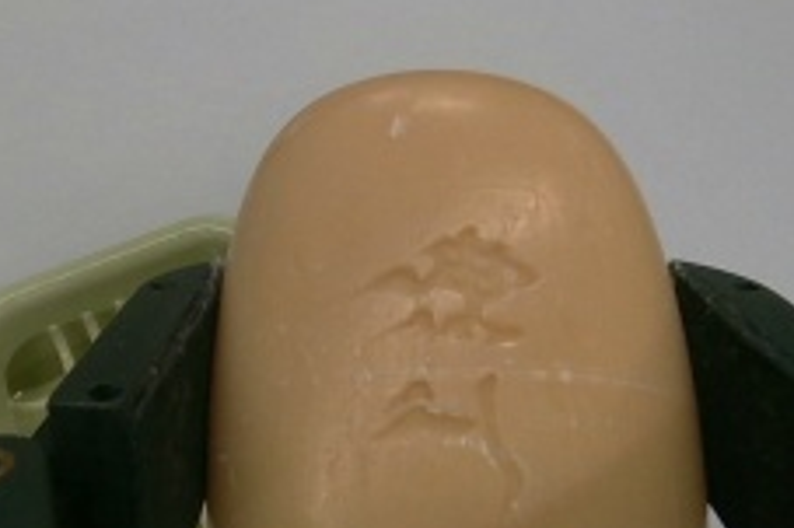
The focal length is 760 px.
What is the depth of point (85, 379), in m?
0.07
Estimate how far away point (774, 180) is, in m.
0.26
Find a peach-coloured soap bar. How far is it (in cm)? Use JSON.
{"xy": [459, 477], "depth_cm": 7.1}
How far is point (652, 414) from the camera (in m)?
0.08
